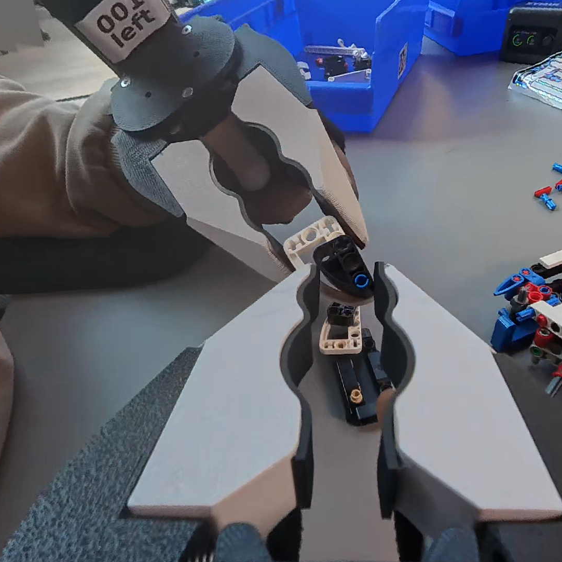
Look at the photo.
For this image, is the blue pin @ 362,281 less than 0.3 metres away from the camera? Yes
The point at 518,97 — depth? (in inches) Roughly 17.6 inches
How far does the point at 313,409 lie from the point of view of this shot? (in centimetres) Roughly 21.5 centimetres
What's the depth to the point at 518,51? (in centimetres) Roughly 50.9 centimetres
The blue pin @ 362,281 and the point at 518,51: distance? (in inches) Roughly 21.5 inches
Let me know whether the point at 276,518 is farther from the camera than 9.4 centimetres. No
